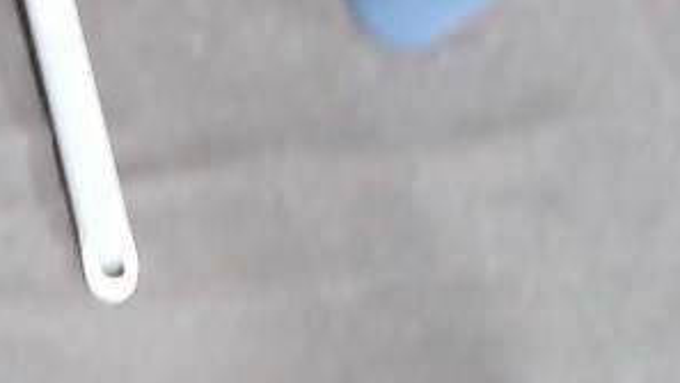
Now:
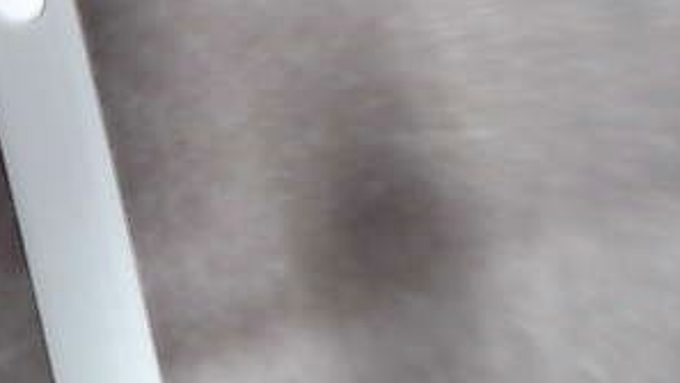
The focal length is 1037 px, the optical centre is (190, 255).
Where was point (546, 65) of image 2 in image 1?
[286, 86]
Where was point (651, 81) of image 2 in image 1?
[335, 100]
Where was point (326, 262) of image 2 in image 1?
[187, 148]
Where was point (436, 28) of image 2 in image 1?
[235, 64]
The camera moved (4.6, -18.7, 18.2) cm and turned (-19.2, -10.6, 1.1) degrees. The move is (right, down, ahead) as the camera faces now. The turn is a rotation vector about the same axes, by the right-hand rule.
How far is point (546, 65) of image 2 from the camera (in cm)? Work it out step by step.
Same point in image 1: (286, 86)
Lens distortion: small
Corrected for the turn = (286, 86) rotated by (19.2, 10.6, -1.1) degrees = (505, -327)
Disparity in y = -327 - 65 = -392 px
Pixels from centre = -327 - 255 = -582 px
Depth = (focal length * move down - pixels from centre * move ahead) / disparity = (1037 * (-18.7) - (-582) * 18.2) / (-392) = (-19391.9 - (-10592.4)) / (-392) = -8799.5 / (-392) = 22.4 cm
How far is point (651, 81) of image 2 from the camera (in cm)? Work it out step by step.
Same point in image 1: (335, 100)
Lens distortion: small
Corrected for the turn = (335, 100) rotated by (19.2, 10.6, -1.1) degrees = (564, -314)
Disparity in y = -314 - 81 = -395 px
Pixels from centre = -314 - 255 = -569 px
Depth = (focal length * move down - pixels from centre * move ahead) / disparity = (1037 * (-18.7) - (-569) * 18.2) / (-395) = (-19391.9 - (-10355.8)) / (-395) = -9036.1 / (-395) = 22.9 cm
